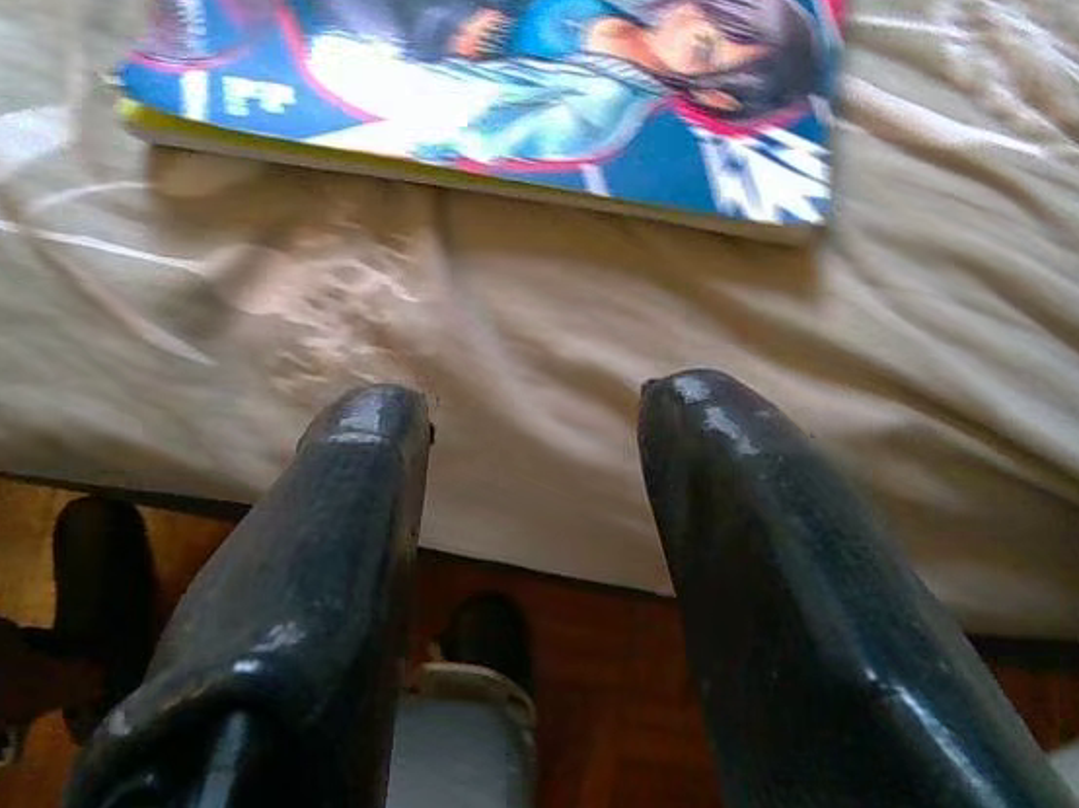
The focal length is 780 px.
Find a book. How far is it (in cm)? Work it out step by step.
Pixel: (635, 63)
Endpoints: (150, 23), (834, 75)
Size in pixels = √((834 - 150)² + (75 - 23)²) = 686 px
Real size ≈ 20.3 cm
Distance from the camera = focal length × real size / size in pixels = 780 × 20.3 / 686 = 23.1 cm
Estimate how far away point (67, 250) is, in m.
0.235
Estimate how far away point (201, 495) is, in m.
0.254
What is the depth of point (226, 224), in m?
0.235
